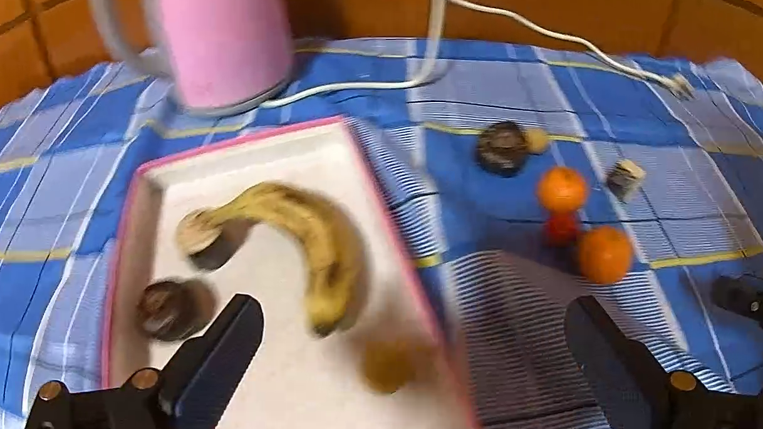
Question: With the gripper opened to 0.02 m, will the dark round fruit at [501, 147] fit between the fingers? (Y/N)
Answer: N

Question: Work out how far the pink kettle at [212, 0] is from the dark round fruit at [501, 147]. Give it in meters.
Answer: 0.286 m

Question: hey which is further back, the banana at [327, 237] or the pink kettle at [212, 0]
Answer: The pink kettle

Question: I want to know how far the dark round fruit at [501, 147] is from the camera. Give it in meters.
Answer: 0.305 m

